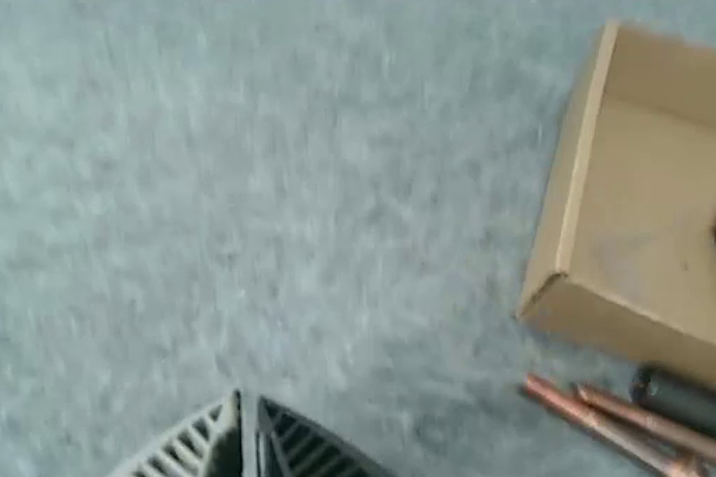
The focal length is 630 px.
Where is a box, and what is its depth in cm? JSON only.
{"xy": [628, 327], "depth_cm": 22.8}
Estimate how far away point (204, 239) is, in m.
0.27
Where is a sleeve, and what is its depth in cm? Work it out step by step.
Position in the image: (683, 395)
Opposite edges: (675, 420), (692, 379)
Size in pixels = √((692 − 675)² + (420 − 379)²) = 44 px
True size ≈ 1.7 cm
Depth = focal length × true size / size in pixels = 630 × 1.7 / 44 = 24.3 cm
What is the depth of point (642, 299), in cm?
25.1
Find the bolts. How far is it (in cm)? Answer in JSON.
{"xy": [630, 442], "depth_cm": 23.0}
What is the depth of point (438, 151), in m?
0.28
